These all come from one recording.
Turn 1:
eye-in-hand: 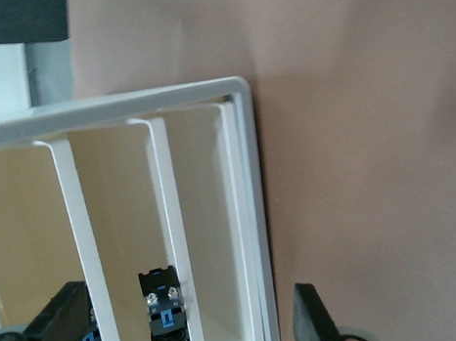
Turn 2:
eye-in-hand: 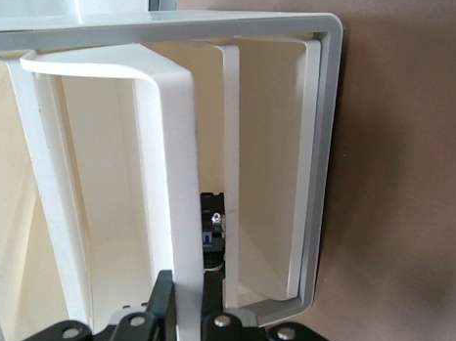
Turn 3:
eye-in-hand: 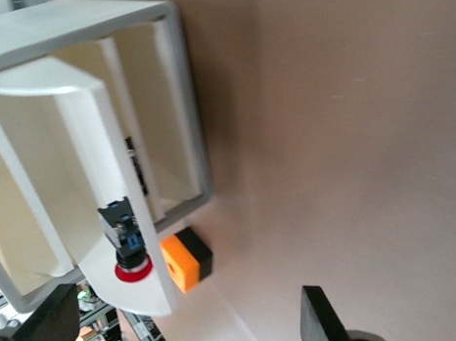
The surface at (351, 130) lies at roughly 30.9 centimetres from the camera.
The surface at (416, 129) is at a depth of 26.5 centimetres.
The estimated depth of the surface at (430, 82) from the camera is 24.4 centimetres.
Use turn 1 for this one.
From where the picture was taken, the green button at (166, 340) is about 30.2 centimetres away.
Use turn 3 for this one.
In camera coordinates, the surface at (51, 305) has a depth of 12.8 centimetres.
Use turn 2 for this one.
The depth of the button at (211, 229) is 30.9 centimetres.
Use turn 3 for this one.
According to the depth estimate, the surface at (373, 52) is 26.4 centimetres from the camera.
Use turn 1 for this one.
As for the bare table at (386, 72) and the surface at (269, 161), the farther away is the surface at (269, 161).
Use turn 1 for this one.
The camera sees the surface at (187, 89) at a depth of 27.3 centimetres.
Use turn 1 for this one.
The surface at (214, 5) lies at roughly 32.8 centimetres from the camera.
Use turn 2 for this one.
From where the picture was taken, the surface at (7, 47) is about 20.3 centimetres away.
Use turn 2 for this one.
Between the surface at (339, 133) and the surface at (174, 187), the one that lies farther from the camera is the surface at (339, 133).
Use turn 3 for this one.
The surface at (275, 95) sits 36.0 centimetres from the camera.
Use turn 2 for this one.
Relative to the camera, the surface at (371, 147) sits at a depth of 27.8 centimetres.
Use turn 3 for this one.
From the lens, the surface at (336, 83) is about 30.0 centimetres away.
